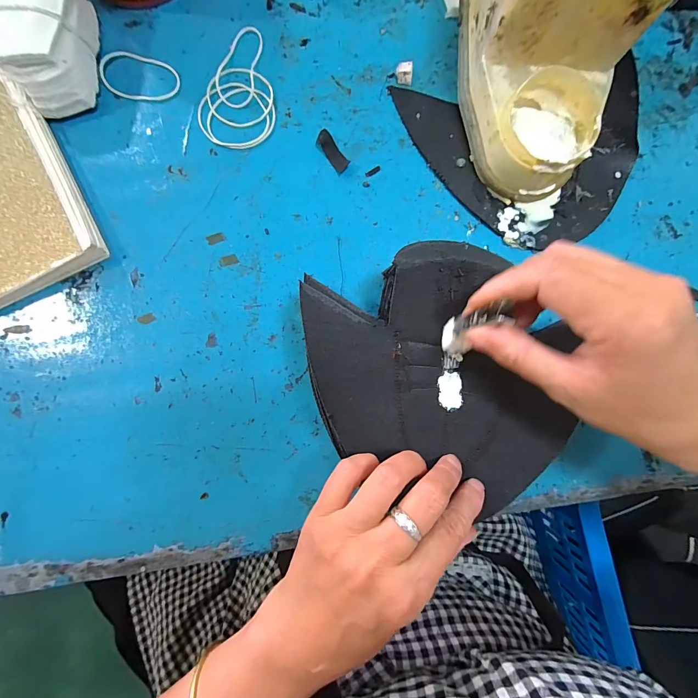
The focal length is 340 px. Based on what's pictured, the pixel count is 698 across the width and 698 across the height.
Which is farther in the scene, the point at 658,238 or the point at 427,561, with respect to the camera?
the point at 658,238

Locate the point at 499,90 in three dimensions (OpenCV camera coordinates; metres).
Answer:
(0.109, -0.188, 0.247)

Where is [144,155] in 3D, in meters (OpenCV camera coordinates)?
(-0.166, -0.157, 0.275)

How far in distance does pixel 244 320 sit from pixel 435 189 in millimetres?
190

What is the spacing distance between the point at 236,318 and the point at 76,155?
0.614ft

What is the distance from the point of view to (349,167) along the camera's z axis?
11.00 inches

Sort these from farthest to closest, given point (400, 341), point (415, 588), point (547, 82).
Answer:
point (547, 82) > point (400, 341) > point (415, 588)

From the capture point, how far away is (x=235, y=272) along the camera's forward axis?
271 mm

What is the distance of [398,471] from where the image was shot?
6.94 inches

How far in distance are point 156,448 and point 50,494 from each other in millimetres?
84

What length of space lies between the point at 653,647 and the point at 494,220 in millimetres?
657

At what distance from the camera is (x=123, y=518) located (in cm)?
25.2

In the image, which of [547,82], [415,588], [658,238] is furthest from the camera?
[658,238]

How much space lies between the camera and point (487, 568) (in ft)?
1.069

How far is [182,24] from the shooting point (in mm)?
286

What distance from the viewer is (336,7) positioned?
29.3cm

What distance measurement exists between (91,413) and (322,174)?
0.859ft

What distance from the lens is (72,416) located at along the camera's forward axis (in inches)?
10.22

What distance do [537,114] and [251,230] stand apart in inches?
9.60

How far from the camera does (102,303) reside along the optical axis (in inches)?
10.50

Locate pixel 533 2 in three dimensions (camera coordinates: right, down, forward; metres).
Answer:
(0.112, -0.212, 0.207)

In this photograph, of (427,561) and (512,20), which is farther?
(512,20)
